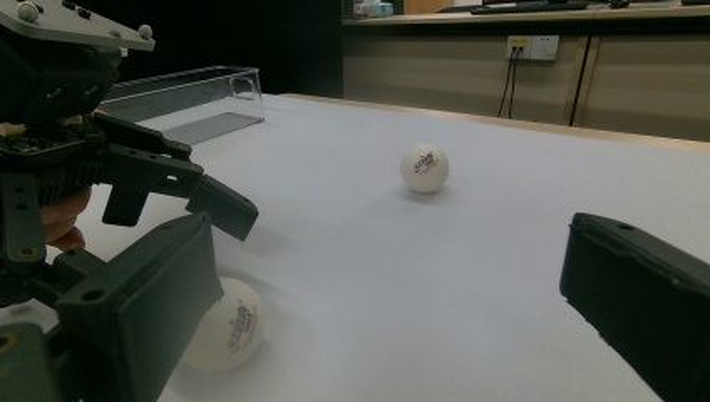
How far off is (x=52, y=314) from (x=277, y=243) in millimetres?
132

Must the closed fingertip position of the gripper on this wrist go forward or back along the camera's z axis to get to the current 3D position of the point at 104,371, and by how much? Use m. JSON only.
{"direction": "back", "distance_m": 0.059}

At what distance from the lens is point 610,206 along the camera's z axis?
0.265 m

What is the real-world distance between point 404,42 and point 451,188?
1.509 meters

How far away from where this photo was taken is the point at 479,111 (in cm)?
155.6

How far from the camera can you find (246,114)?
500mm

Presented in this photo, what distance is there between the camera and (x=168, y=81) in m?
0.473

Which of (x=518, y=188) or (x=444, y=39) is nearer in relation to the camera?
(x=518, y=188)

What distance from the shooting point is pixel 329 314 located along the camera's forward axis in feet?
0.630

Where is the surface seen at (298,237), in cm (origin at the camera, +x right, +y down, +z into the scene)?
(-3.9, 2.6, 25.9)

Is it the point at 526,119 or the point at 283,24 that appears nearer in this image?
the point at 283,24

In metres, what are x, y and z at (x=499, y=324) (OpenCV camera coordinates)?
(0.072, 0.061, 0.179)

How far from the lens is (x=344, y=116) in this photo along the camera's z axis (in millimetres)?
508

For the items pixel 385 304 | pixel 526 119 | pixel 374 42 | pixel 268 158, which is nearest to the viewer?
pixel 385 304

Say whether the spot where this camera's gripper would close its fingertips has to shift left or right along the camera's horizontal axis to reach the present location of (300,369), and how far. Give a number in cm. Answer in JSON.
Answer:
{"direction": "left", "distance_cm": 3.3}

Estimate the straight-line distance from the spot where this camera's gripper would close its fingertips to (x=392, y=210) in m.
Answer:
0.172

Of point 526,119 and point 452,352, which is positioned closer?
point 452,352

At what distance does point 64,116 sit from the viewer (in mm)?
174

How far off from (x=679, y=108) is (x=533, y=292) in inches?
55.57

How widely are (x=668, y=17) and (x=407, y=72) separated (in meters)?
0.920

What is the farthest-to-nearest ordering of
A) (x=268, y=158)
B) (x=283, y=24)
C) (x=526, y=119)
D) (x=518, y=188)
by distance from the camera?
(x=526, y=119), (x=283, y=24), (x=268, y=158), (x=518, y=188)

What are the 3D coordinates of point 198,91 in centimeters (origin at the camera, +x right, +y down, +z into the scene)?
(-18.6, -13.0, 43.3)

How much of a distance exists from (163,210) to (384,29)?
1.608 meters

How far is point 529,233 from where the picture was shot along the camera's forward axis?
243 mm

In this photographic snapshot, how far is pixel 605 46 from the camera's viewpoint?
1.220 m

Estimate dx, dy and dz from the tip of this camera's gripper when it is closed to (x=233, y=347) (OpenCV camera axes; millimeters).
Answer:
(-60, 56, 41)

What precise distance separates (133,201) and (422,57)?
5.265 feet
